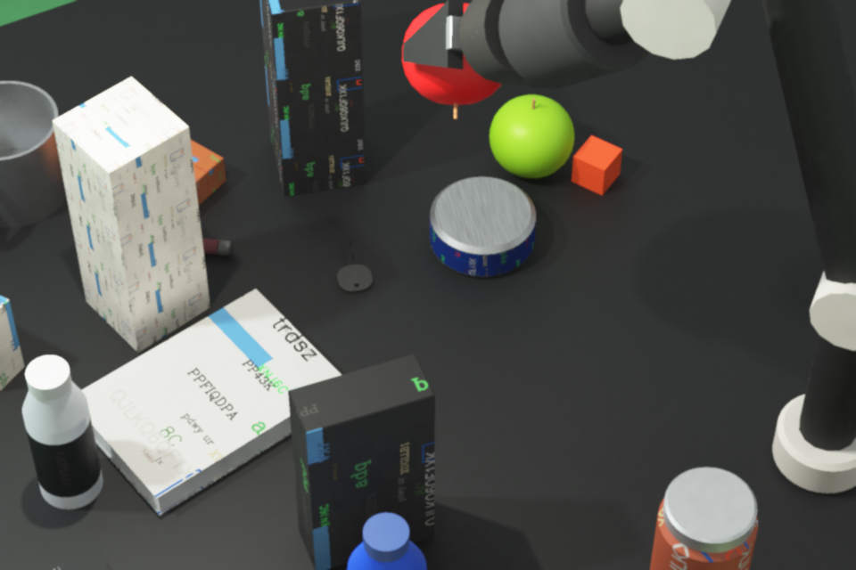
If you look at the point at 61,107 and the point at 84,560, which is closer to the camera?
the point at 84,560

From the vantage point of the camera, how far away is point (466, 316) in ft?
5.420

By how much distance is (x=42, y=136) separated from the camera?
68.93 inches

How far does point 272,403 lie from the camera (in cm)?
156.8

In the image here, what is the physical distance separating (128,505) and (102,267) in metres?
0.186

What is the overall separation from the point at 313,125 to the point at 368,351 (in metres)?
0.193

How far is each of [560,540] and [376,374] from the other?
0.212 m

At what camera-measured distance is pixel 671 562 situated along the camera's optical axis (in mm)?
1396

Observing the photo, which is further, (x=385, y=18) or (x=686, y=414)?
(x=385, y=18)

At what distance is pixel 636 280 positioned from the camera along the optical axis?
66.01 inches

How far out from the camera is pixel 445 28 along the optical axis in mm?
1326

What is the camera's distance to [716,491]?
139.0 cm

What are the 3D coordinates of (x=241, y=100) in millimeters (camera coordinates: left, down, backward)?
(161, -160, -1812)

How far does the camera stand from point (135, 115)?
1512mm

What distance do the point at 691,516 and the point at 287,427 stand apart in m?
0.342

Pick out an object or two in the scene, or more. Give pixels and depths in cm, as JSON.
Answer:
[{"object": "book", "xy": [203, 400], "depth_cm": 156.9}, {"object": "jar", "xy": [705, 523], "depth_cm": 137.3}]

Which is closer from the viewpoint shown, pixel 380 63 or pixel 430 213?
pixel 430 213

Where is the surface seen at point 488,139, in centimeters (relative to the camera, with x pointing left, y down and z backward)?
(-5.1, -12.4, -178.1)
